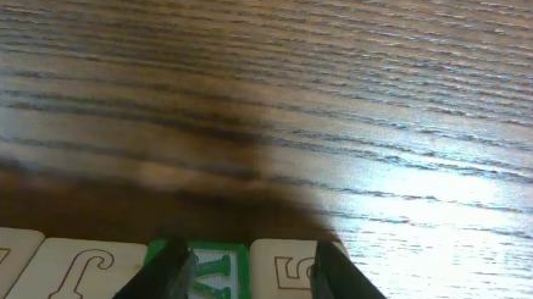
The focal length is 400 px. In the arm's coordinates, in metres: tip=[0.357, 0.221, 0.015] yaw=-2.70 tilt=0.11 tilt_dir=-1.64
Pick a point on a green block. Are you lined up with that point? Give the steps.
Green block: pixel (221, 284)
Going straight down, the gripper lands at: (244, 206)
Error right in the picture ≈ -0.006 m
Error up in the picture ≈ -0.013 m
Picture right, in the arm's axes = (cos(yaw), sin(yaw)) = (cos(-2.70), sin(-2.70)) = (-0.904, -0.427)
Picture up, in the arm's axes = (-sin(yaw), cos(yaw)) = (0.427, -0.904)
Move = error right × picture right + error up × picture up = -0.006 × (-0.904, -0.427) + (-0.013) × (0.427, -0.904) = (0.000, 0.014) m
New position = tip + move = (0.357, 0.221) + (0.000, 0.014) = (0.357, 0.235) m
Distance to move = √(0.000² + 0.014²) = 0.014 m
Lined up (within 0.02 m)? 0.014 < 0.02, so yes
